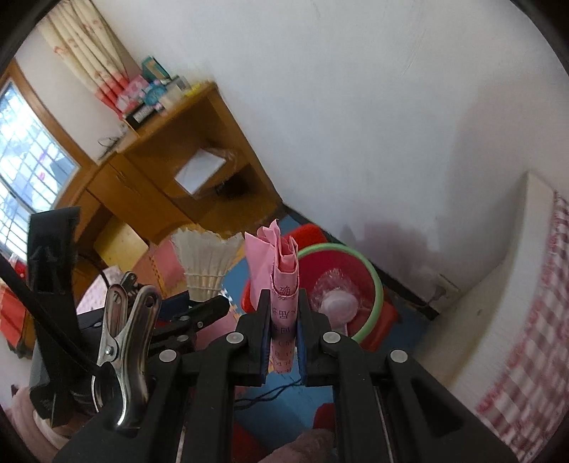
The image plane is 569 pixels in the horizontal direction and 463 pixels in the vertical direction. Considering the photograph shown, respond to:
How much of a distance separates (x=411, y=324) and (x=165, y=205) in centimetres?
142.0

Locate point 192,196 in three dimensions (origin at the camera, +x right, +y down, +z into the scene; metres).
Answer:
(-0.399, -0.184, 0.878)

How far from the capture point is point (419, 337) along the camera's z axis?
2.206ft

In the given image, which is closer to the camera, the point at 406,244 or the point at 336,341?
the point at 336,341

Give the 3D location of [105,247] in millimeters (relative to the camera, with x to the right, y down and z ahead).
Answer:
(-1648, 82, 1516)

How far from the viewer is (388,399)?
0.05 metres

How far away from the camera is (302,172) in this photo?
2.224 feet

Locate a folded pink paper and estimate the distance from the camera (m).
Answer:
(282, 274), 0.091 m

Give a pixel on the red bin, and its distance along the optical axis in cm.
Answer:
(355,277), 52.5 cm

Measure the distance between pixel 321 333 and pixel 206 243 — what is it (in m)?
0.12

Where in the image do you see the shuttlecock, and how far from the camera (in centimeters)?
(204, 263), 17.1 centimeters

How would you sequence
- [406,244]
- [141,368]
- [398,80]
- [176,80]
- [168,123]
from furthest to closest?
[176,80] → [168,123] → [406,244] → [398,80] → [141,368]

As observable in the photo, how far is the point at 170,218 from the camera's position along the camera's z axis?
138.4 centimetres

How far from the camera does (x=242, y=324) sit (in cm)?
9.0

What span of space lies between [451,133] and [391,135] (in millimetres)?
111

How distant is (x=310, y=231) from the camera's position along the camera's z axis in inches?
21.70

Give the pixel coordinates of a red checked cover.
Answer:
[526,338]

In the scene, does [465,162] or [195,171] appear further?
[195,171]

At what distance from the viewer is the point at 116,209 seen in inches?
45.42

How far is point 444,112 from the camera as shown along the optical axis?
0.626 ft

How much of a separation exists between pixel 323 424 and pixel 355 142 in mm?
926
